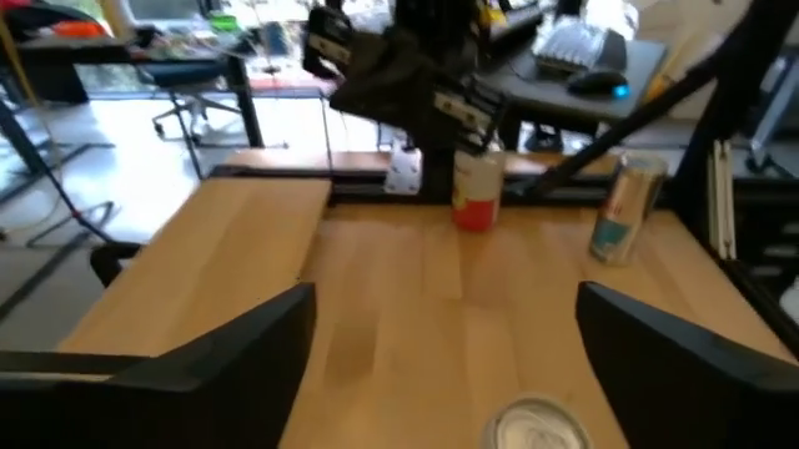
Operator: How much more must the gripper move forward for its fingers to be level with the can at 642,168? Give it in centimetres. Format: JSON
Robot: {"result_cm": 34.2}
Operator: The can at 642,168: left or right of the hand? Format: JSON
Robot: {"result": "right"}
